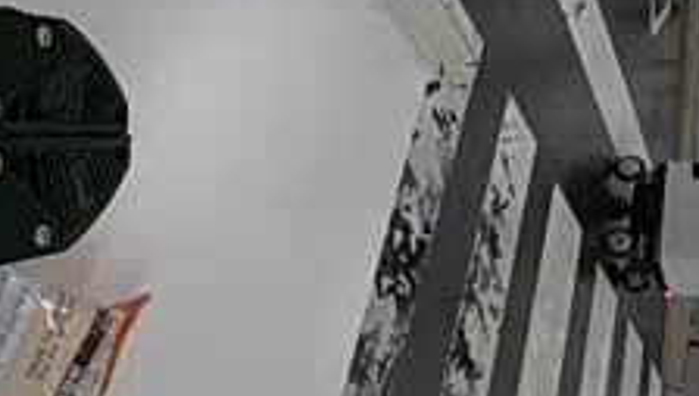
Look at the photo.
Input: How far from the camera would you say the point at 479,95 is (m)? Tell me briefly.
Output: It's roughly 2.61 metres from the lens.
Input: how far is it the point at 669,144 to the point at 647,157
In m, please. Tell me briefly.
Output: Approximately 1.03 metres.
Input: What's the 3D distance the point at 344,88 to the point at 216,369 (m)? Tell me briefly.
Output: I get 0.23 metres.
